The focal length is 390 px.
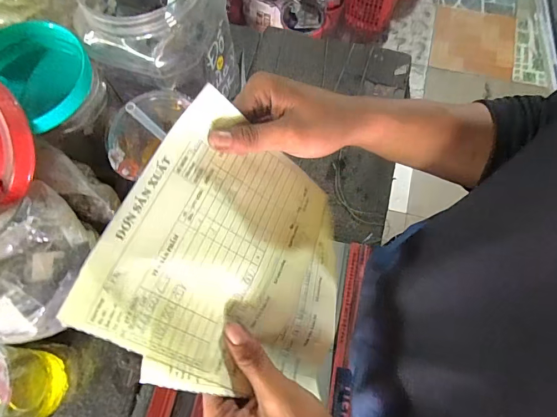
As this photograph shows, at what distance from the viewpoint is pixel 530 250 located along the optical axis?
0.761ft

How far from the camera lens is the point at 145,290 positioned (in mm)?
275

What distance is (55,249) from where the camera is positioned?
417 millimetres

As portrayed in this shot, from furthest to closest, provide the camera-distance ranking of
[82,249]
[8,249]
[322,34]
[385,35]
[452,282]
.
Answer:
[385,35], [322,34], [82,249], [8,249], [452,282]

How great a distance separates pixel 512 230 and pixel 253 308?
0.638 ft

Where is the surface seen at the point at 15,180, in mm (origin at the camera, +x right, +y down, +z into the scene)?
(-269, -29, 396)

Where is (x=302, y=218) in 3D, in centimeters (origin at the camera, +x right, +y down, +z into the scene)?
(2.2, 0.9, 35.5)

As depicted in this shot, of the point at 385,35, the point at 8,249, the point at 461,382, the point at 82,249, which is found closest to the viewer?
the point at 461,382

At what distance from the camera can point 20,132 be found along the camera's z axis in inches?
15.13

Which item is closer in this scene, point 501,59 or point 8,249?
point 8,249

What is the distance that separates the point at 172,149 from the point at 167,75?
18.7 cm

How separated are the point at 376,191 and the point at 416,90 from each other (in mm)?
1580

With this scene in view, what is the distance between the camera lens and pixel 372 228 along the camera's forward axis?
549 millimetres

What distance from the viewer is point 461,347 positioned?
24.9 centimetres

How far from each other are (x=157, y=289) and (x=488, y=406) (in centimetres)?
22.1

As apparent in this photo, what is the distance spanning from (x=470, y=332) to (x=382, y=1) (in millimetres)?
1969

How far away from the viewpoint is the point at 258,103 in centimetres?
32.2

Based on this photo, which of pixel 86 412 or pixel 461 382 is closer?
pixel 461 382

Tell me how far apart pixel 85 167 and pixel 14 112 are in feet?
0.471

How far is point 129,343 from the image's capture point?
259 mm

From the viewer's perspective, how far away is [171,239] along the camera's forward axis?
0.287 m

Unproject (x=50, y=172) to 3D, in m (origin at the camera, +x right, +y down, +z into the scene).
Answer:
(-0.260, -0.042, 0.442)

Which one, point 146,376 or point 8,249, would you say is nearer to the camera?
point 146,376
